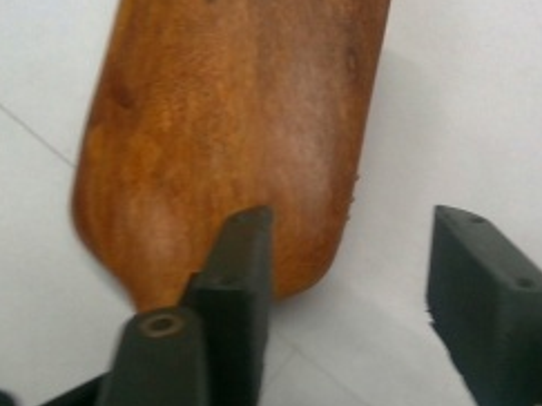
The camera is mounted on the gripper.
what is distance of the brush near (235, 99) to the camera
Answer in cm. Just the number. 13.3
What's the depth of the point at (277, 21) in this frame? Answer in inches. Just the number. 5.3
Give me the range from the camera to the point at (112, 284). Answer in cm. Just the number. 16.9
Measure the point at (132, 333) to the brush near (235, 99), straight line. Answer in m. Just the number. 0.080
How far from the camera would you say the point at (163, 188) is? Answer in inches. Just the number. 5.2
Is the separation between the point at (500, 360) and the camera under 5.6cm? No.
